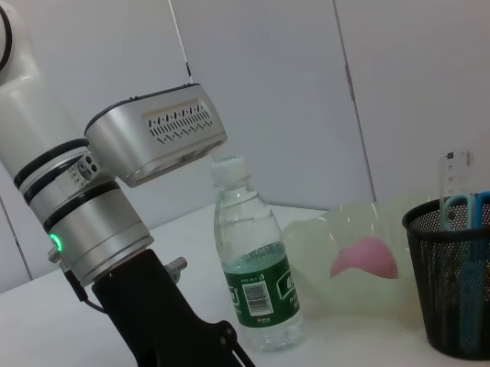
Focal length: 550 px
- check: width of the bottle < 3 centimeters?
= no
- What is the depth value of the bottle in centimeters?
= 47.8
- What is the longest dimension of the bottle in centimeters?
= 17.8
